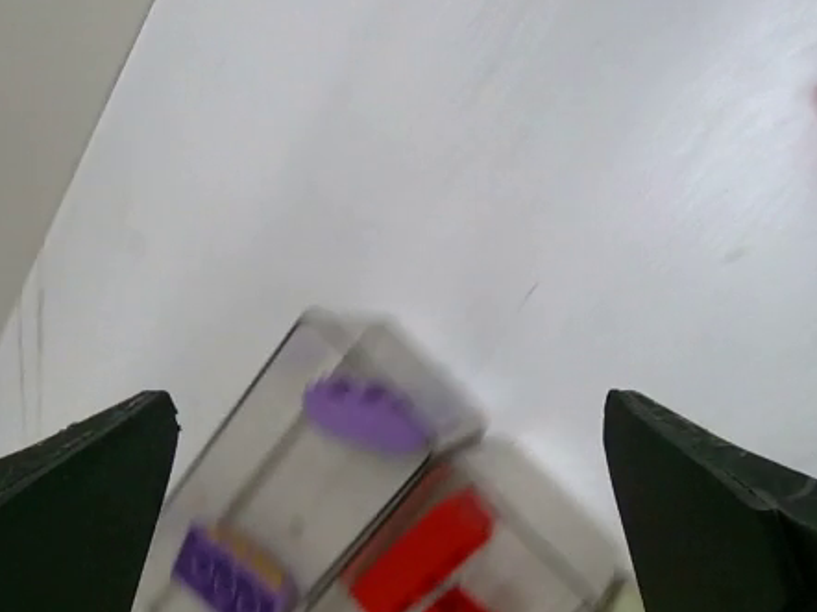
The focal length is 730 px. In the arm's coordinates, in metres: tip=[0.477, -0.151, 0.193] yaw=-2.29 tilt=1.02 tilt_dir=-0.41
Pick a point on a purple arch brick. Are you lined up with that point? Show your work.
Purple arch brick: at (363, 411)
Going straight down, the gripper lands at: (581, 386)
Offset right in the picture ≈ -0.084 m
Offset up in the picture ≈ -0.010 m
Picture right, in the arm's axes = (cos(yaw), sin(yaw)) = (cos(-2.29), sin(-2.29)) = (-0.659, -0.752)
Picture up, in the arm's axes = (-sin(yaw), cos(yaw)) = (0.752, -0.659)
Move = offset right × picture right + offset up × picture up = -0.084 × (-0.659, -0.752) + (-0.010) × (0.752, -0.659) = (0.048, 0.070) m
New position = tip + move = (0.477, -0.151) + (0.048, 0.070) = (0.525, -0.081) m
Distance to move = √(0.048² + 0.070²) = 0.085 m
Lined up (within 0.02 m)? 0.085 ≥ 0.02, so no
